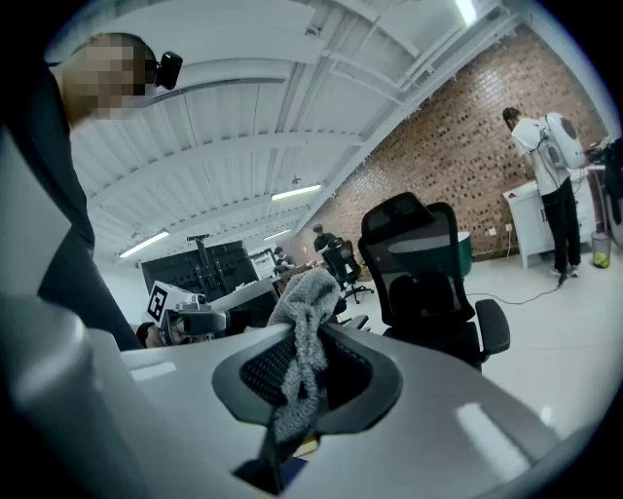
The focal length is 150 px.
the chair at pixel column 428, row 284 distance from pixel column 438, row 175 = 2.16 metres
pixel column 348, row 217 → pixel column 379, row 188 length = 1.26 metres
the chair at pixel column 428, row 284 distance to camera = 0.59 metres
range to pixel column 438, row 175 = 1.68 metres
